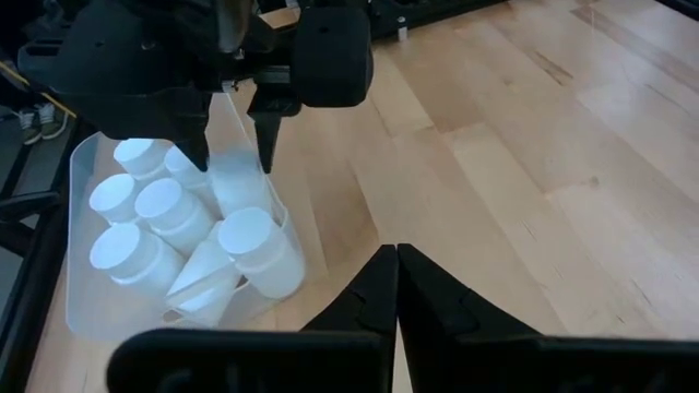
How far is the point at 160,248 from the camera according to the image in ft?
0.841

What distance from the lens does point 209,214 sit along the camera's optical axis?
29.1 centimetres

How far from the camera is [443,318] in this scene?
62 mm

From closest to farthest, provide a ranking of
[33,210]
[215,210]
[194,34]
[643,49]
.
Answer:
1. [194,34]
2. [215,210]
3. [33,210]
4. [643,49]

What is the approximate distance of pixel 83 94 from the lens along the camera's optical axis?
0.468 ft

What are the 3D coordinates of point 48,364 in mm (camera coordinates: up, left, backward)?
(-128, 238, -274)

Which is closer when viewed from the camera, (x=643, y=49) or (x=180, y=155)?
(x=180, y=155)

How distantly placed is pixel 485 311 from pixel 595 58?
0.440m

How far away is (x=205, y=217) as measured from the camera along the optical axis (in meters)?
0.286

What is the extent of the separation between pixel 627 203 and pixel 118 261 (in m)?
0.375

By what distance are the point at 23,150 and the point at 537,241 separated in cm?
255.4

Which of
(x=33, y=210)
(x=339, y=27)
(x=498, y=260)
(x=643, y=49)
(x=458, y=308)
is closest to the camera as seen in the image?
(x=458, y=308)

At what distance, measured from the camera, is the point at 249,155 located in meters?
0.271

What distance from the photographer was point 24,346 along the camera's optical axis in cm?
27.6

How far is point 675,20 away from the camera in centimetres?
40.4

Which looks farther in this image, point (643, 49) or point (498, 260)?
point (643, 49)

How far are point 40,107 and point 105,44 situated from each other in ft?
8.174

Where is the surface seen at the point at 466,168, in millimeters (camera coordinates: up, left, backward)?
(29, -104, -323)

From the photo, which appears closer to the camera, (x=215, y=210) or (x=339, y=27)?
(x=339, y=27)

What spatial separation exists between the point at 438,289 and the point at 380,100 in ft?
1.151

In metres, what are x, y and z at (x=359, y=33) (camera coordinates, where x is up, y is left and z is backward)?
(0.088, -0.004, -0.186)

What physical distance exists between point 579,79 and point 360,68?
308mm

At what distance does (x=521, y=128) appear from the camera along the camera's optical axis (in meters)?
0.341
